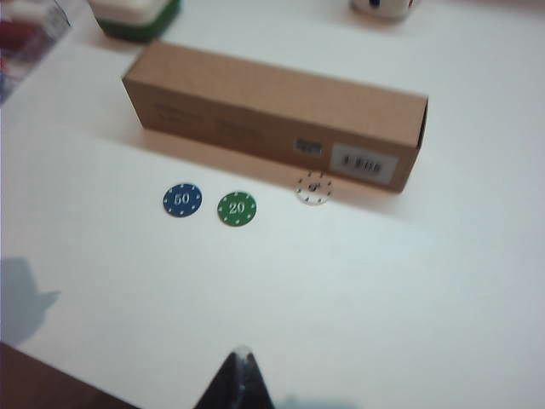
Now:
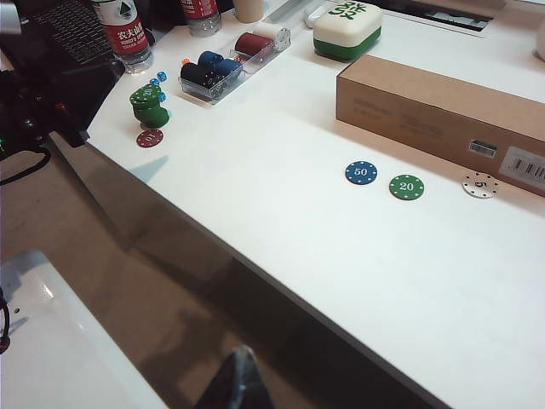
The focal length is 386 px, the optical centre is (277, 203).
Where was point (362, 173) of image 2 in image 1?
[183, 200]
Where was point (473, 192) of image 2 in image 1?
[307, 200]
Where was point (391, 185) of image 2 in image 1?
[219, 210]
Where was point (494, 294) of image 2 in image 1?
[344, 326]
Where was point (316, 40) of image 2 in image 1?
[99, 20]
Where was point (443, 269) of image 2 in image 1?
[289, 309]
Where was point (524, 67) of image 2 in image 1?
[344, 22]
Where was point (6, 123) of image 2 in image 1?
out of view
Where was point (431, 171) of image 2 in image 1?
[261, 181]
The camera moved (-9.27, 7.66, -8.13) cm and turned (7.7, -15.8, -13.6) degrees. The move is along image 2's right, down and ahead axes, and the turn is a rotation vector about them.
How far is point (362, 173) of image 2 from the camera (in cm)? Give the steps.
In image 1: (183, 200)
Lens distortion: small
Corrected for the turn = (183, 200) rotated by (-7.7, 15.8, 13.6) degrees = (287, 242)
Parallax in x = 287 - 362 = -75 px
Pixels from centre = 287 - 277 = 10 px
Depth = (focal length * move right - pixels from centre * move ahead) / parallax = (386 * (-9.27) - 10 * (-8.13)) / (-75) = (-3578.22 - (-81.3)) / (-75) = -3496.92 / (-75) = 46.6 cm
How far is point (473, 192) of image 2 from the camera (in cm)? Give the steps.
In image 1: (307, 200)
Lens distortion: small
Corrected for the turn = (307, 200) rotated by (-7.7, 15.8, 13.6) degrees = (413, 274)
Parallax in y = 274 - 192 = 82 px
Pixels from centre = 274 - 203 = 71 px
Depth = (focal length * move down - pixels from centre * move ahead) / parallax = (386 * 7.66 - 71 * (-8.13)) / 82 = (2956.76 - (-577.23)) / 82 = 3533.99 / 82 = 43.1 cm
